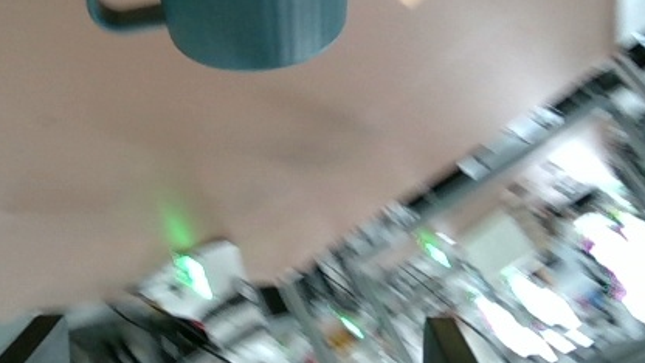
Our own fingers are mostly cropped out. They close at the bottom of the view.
**Question:** depth of the handle at (149, 16)
[centimeters] Number only.
**Answer:** 25.3

**Question:** How big is the sideways gap from the hand to the handle at (149, 16), and which way? [centimeters] Number only. Count right as positive.
**Answer:** -4.7

**Question:** The handle at (149, 16): does the gripper go up or down in its camera picture to point straight at it?
**Answer:** up

